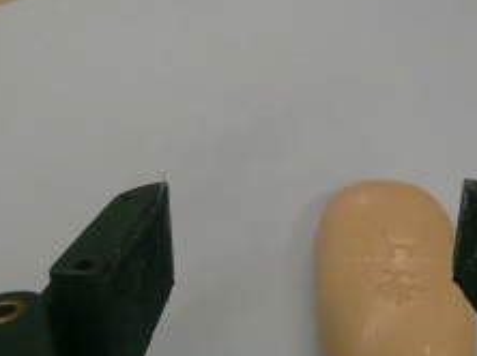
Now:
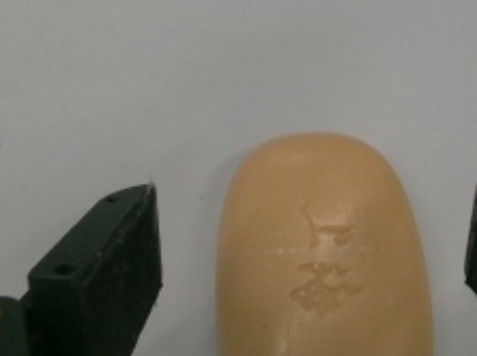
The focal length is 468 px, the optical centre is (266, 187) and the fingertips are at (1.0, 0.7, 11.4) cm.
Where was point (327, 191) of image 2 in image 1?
[399, 220]
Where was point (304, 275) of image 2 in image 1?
[385, 276]
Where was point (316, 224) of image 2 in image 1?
[392, 242]
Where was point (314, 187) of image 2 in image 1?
[389, 216]
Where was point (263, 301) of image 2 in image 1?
[355, 292]
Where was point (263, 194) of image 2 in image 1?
[351, 219]
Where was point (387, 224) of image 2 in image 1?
[442, 245]
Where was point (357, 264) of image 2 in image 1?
[423, 271]
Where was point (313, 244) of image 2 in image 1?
[390, 256]
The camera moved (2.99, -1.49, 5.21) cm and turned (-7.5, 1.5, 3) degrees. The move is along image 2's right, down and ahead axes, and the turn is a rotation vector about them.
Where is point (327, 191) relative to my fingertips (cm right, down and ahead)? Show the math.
Match in image 1: (399, 220)
Lens distortion: small
Without the rotation = (399, 220) rotated by (7.5, -1.5, -3) degrees = (386, 152)
Parallax in x = 386 − 327 = 59 px
Pixels from centre = 386 − 266 = 120 px
Depth = (focal length × move right − pixels from centre × move ahead) / parallax = (468 × 2.99 − 120 × 5.21) / 59 = (1399.32 − 625.2) / 59 = 774.12 / 59 = 13.1 cm
Right of the camera = (x − centre x) × depth / focal length = (327 − 266) × 13.1 / 468 = 1.7 cm
Down from the camera = (y − centre y) × depth / focal length = (191 − 187) × 13.1 / 468 = 0.1 cm
Offset = (right, down, depth) − fingertips = (1.7, 0.1, 13.1) − (1.0, 0.7, 11.4) = (0.7, -0.6, 1.7) cm
Between the fingers? no
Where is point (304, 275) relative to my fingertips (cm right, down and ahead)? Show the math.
Match in image 1: (385, 276)
Lens distortion: small
Without the rotation = (385, 276) rotated by (7.5, -1.5, -3) degrees = (373, 208)
Parallax in x = 373 − 304 = 69 px
Pixels from centre = 373 − 266 = 107 px
Depth = (focal length × move right − pixels from centre × move ahead) / parallax = (468 × 2.99 − 107 × 5.21) / 69 = (1399.32 − 557.47) / 69 = 841.85 / 69 = 12.2 cm
Right of the camera = (x − centre x) × depth / focal length = (304 − 266) × 12.2 / 468 = 1.0 cm
Down from the camera = (y − centre y) × depth / focal length = (275 − 187) × 12.2 / 468 = 2.3 cm
Offset = (right, down, depth) − fingertips = (1.0, 2.3, 12.2) − (1.0, 0.7, 11.4) = (0.0, 1.6, 0.8) cm
Between the fingers? maybe
